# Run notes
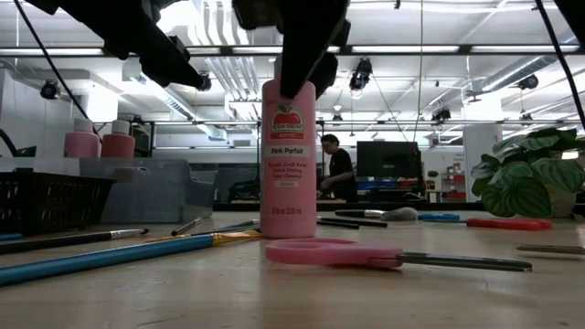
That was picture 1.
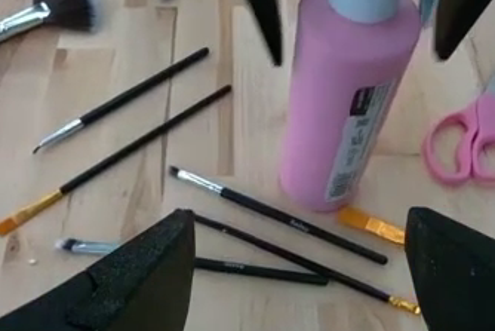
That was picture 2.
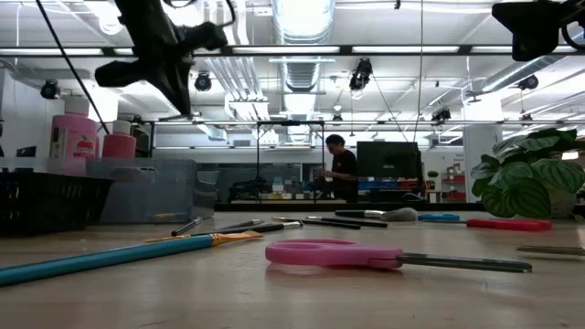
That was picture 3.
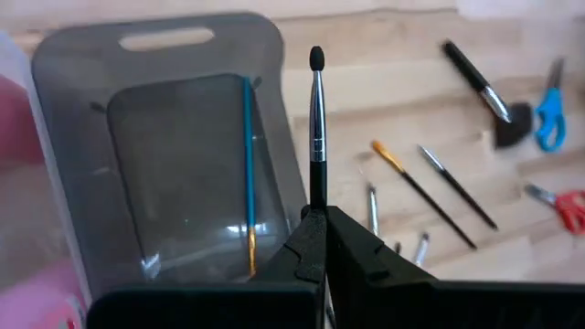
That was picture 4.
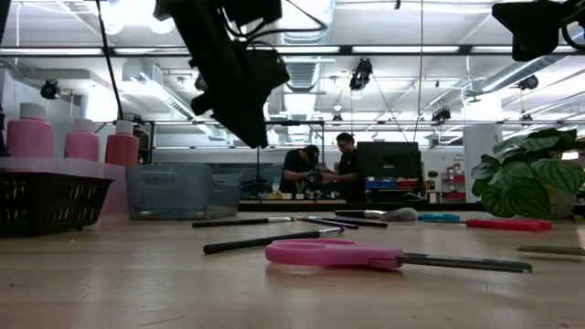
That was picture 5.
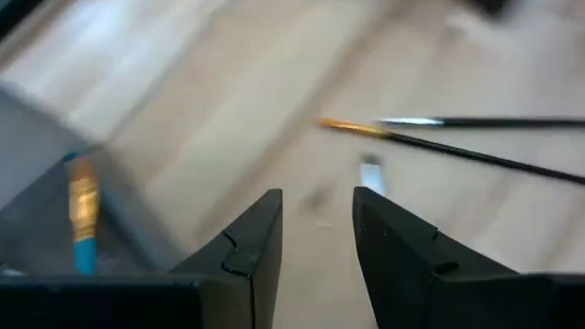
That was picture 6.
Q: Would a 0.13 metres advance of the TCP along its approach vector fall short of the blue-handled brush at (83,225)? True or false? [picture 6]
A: False
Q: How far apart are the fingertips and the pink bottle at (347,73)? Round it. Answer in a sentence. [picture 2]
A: The fingertips are 0.10 metres from the pink bottle at (347,73).
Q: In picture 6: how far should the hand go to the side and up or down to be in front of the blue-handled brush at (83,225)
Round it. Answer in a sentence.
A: The move is 0.14 metres left and 0.07 metres down.
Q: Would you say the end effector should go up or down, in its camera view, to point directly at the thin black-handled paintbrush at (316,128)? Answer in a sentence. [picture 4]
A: Shift up.
